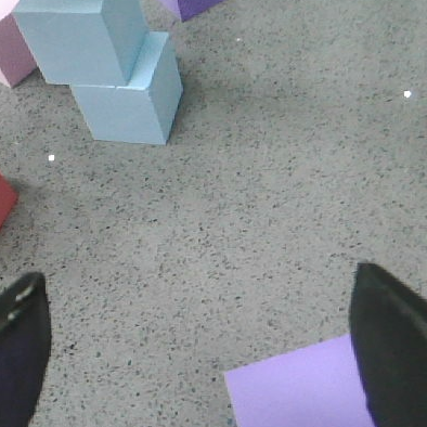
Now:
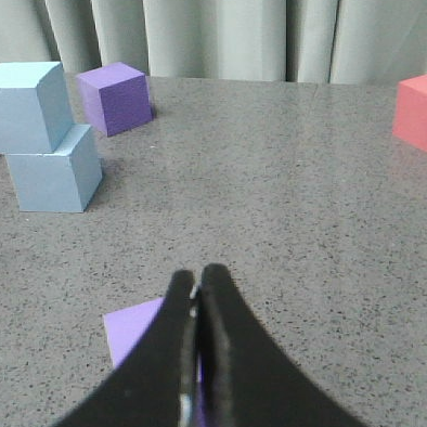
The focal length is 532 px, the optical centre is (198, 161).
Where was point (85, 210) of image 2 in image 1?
[167, 142]
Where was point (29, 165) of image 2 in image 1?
[99, 97]
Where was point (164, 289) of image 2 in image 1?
[273, 269]
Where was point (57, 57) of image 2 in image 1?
out of view
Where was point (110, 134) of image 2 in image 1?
[184, 19]
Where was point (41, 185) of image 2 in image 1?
[115, 117]
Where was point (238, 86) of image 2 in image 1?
out of view
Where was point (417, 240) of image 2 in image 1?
out of view
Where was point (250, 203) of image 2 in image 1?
[372, 137]
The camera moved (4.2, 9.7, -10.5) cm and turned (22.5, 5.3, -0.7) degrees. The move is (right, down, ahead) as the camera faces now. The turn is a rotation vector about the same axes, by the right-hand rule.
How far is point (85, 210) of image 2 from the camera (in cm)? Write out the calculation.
In image 1: (167, 142)
Lens distortion: small
Without the rotation = (167, 142) rotated by (-22.5, -5.3, 0.7) degrees = (112, 360)
Shift in y = 360 - 210 = 150 px
Pixels from centre = 360 - 161 = 199 px
Depth = (focal length * move down - pixels from centre * move ahead) / shift = (532 * 9.7 - 199 * (-10.5)) / 150 = (5160.4 - (-2089.5)) / 150 = 7249.9 / 150 = 48.3 cm
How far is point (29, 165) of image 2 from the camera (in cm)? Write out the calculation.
In image 1: (99, 97)
Lens distortion: small
Without the rotation = (99, 97) rotated by (-22.5, -5.3, 0.7) degrees = (42, 309)
Shift in y = 309 - 165 = 144 px
Pixels from centre = 309 - 161 = 148 px
Depth = (focal length * move down - pixels from centre * move ahead) / shift = (532 * 9.7 - 148 * (-10.5)) / 144 = (5160.4 - (-1554)) / 144 = 6714.4 / 144 = 46.6 cm
